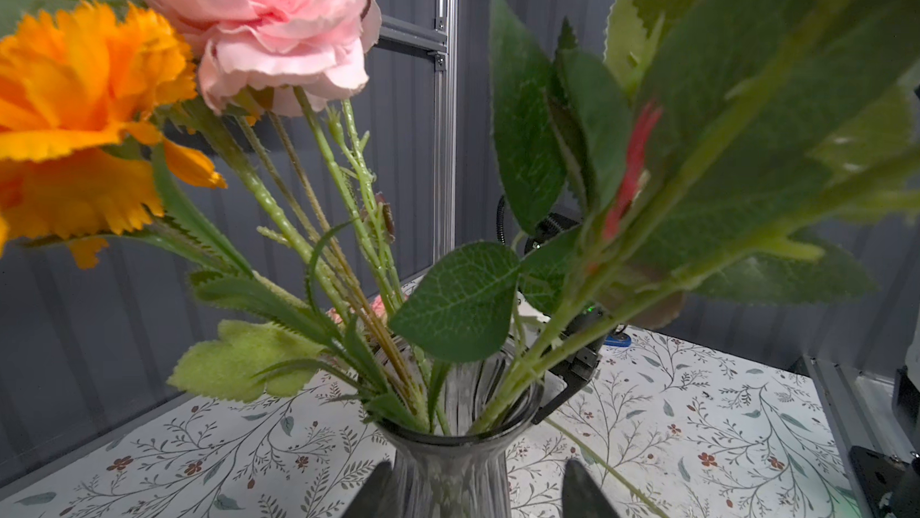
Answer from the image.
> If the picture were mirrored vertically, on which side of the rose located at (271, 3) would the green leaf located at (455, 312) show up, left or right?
Right
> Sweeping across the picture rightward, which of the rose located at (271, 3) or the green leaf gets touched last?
The green leaf
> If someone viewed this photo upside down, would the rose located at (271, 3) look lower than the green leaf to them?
Yes
